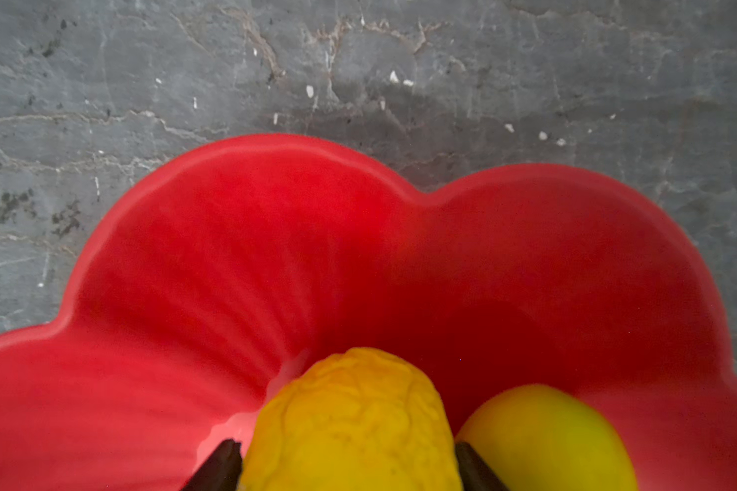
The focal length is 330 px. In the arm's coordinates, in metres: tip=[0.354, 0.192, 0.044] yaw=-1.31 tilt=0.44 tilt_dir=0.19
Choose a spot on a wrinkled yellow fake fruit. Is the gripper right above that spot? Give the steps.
Wrinkled yellow fake fruit: pixel (348, 483)
Where the gripper would land: (348, 454)
Gap right in the picture ~ -0.001 m
Gap up in the picture ~ 0.012 m, after correcting for the viewing angle (in raw pixels, the point is below the landing spot)
Picture right, in the arm's axes = (cos(yaw), sin(yaw)) = (cos(-1.31), sin(-1.31)) = (0.258, -0.966)
Picture up, in the arm's axes = (-sin(yaw), cos(yaw)) = (0.966, 0.258)
Move = gap right * picture right + gap up * picture up = -0.001 * (0.258, -0.966) + 0.012 * (0.966, 0.258) = (0.011, 0.004) m
Target = tip + move = (0.354, 0.192) + (0.011, 0.004) = (0.365, 0.196) m
Distance to move = sqrt(0.011**2 + 0.004**2) = 0.012 m
Lined up (within 0.02 m)? 0.012 < 0.02, so yes
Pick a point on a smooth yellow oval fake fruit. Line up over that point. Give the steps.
Smooth yellow oval fake fruit: pixel (550, 446)
Where the gripper would land: (348, 454)
Gap right in the picture ~ 0.051 m
Gap up in the picture ~ 0.008 m
Picture right, in the arm's axes = (cos(yaw), sin(yaw)) = (cos(-1.31), sin(-1.31)) = (0.258, -0.966)
Picture up, in the arm's axes = (-sin(yaw), cos(yaw)) = (0.966, 0.258)
Move = gap right * picture right + gap up * picture up = 0.051 * (0.258, -0.966) + 0.008 * (0.966, 0.258) = (0.021, -0.047) m
Target = tip + move = (0.354, 0.192) + (0.021, -0.047) = (0.375, 0.145) m
Distance to move = sqrt(0.021**2 + (-0.047)**2) = 0.051 m
Lined up before moving (within 0.02 m)? 0.051 >= 0.02, so no
